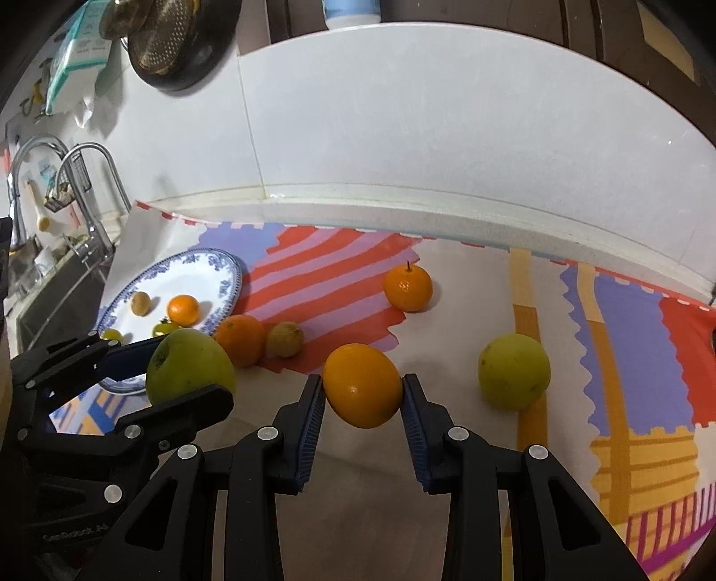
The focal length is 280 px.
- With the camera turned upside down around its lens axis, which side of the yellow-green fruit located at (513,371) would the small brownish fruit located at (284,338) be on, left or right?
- Right
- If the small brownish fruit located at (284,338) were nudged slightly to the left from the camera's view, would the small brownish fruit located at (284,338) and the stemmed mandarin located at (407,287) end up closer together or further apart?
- Further apart
